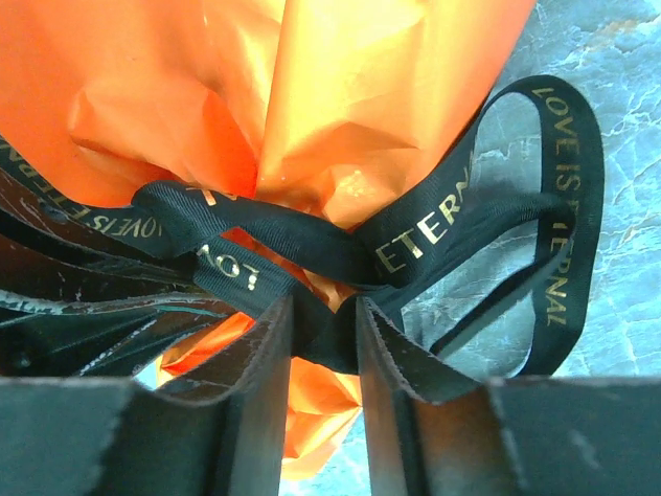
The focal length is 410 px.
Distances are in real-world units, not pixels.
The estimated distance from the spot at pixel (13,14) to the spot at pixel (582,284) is 22.9 centimeters.
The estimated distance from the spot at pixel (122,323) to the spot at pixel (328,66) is 10.6 centimeters.
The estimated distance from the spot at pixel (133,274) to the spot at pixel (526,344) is 18.1 centimeters.
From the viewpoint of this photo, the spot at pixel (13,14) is 11.2 centimeters away.
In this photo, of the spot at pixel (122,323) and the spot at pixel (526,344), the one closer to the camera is the spot at pixel (122,323).
